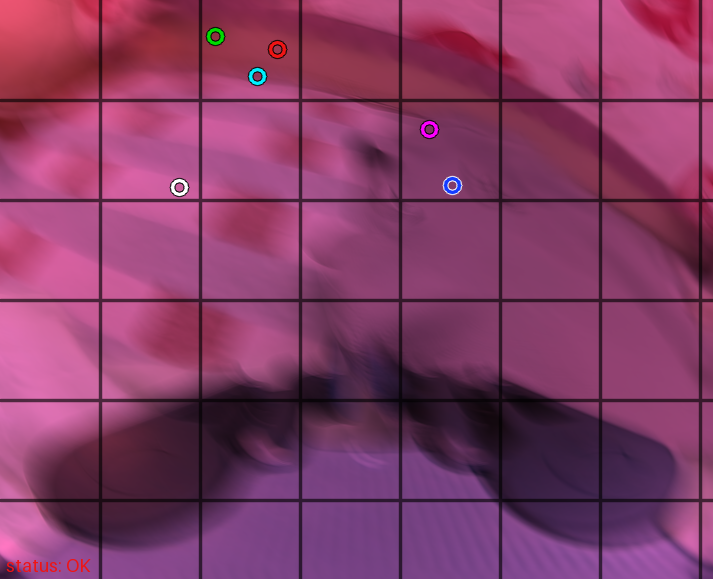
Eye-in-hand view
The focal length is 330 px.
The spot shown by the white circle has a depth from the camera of 309 millimetres.
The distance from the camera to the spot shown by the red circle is 459 millimetres.
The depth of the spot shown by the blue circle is 377 millimetres.
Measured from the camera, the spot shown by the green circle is 443 millimetres away.
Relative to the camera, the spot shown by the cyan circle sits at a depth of 497 millimetres.
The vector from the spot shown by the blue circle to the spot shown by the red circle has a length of 388 millimetres.
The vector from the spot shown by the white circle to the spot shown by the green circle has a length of 374 millimetres.
